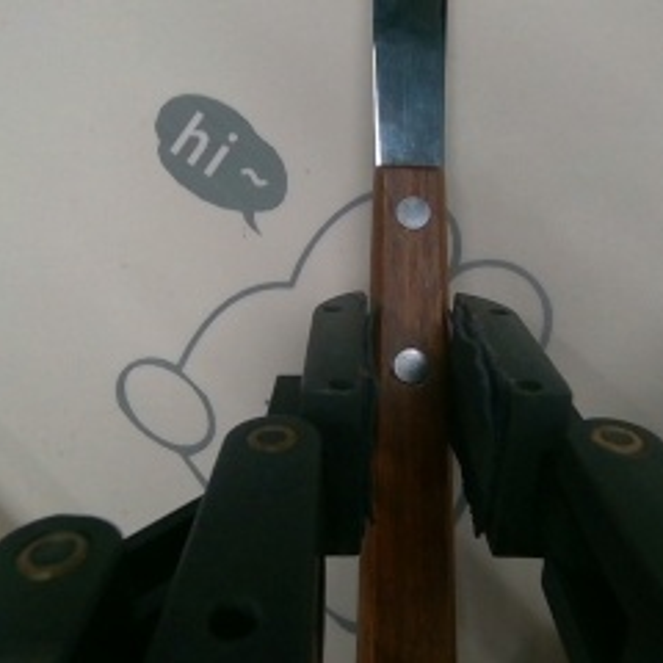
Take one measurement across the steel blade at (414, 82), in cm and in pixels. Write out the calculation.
Physical size: about 1.2 cm
Edge pixels: (374, 82), (443, 82)
Size in pixels = 443 - 374 = 69 px
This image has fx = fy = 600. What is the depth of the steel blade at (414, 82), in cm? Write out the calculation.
Distance = focal length * physical size / size in pixels = 600 * 1.2 / 69 = 10.4 cm
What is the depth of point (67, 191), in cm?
12.3
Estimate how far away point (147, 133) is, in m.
0.12
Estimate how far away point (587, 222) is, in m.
0.11
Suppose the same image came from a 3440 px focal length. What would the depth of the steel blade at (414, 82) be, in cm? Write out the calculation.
Distance = focal length * physical size / size in pixels = 3440 * 1.2 / 69 = 59.8 cm
